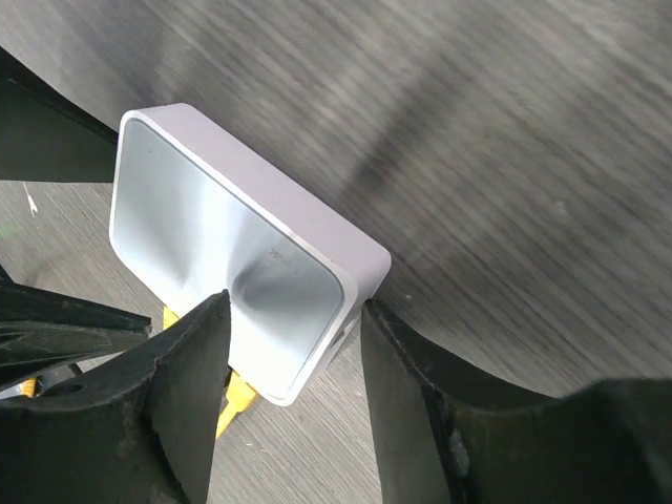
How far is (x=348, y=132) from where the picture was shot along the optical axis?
133mm

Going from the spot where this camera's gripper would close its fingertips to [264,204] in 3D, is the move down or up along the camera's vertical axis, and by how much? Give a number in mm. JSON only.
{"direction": "up", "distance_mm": 31}

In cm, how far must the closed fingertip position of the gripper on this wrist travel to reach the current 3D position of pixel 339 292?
2.8

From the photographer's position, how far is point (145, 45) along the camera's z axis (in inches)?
6.42

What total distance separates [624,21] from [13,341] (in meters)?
0.166

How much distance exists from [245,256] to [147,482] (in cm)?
7.9

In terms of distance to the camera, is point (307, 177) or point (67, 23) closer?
point (307, 177)

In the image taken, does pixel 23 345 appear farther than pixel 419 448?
Yes

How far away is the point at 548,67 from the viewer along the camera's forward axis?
0.337ft

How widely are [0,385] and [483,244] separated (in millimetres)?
149

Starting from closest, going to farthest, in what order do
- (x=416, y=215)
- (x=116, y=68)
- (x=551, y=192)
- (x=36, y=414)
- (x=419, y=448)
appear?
(x=36, y=414)
(x=419, y=448)
(x=551, y=192)
(x=416, y=215)
(x=116, y=68)

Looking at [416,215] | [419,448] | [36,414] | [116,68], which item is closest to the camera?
[36,414]

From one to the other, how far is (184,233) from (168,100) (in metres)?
0.054

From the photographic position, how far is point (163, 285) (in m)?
0.169

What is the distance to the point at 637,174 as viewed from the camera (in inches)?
4.00

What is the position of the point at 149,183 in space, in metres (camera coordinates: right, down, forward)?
(-0.065, -0.024, 0.153)

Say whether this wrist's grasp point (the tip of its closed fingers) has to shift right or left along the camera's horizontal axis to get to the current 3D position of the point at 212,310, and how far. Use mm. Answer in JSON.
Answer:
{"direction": "left", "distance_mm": 19}

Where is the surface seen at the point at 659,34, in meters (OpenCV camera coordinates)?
(0.062, -0.042, 0.092)

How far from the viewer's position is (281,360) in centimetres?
14.9

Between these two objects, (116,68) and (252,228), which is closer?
(252,228)

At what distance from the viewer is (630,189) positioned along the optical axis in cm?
10.3

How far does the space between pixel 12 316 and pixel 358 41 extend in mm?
116

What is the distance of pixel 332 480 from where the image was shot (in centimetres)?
19.8

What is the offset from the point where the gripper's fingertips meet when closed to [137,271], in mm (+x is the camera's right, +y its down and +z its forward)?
(-64, -10, 27)

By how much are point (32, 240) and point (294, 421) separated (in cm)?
21.2

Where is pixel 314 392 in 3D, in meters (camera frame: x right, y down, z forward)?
(-0.009, 0.057, 0.183)

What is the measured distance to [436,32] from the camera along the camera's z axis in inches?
4.38
